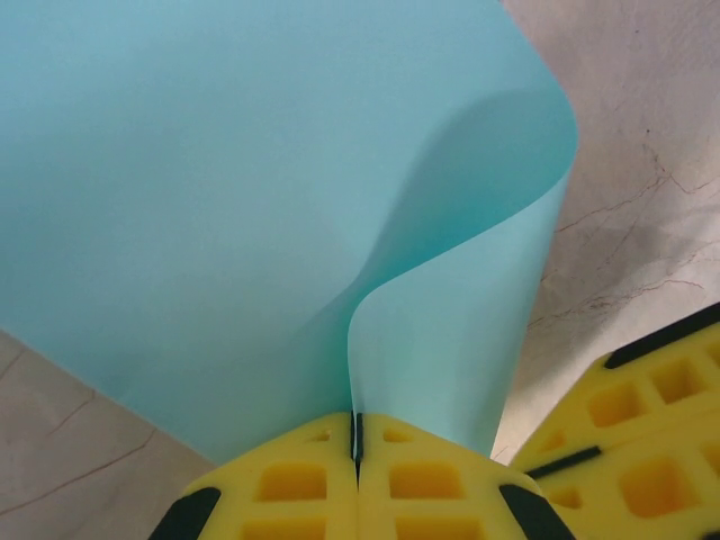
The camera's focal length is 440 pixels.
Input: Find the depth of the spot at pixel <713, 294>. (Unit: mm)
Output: ~175 millimeters
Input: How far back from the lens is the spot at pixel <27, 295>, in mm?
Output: ~61 millimeters
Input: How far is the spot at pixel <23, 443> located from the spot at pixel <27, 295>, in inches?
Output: ~0.9 inches
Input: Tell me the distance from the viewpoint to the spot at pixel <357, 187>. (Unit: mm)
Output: ~83 millimeters
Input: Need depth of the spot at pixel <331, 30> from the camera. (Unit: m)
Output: ~0.075 meters
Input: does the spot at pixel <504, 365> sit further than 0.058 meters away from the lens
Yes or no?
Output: Yes
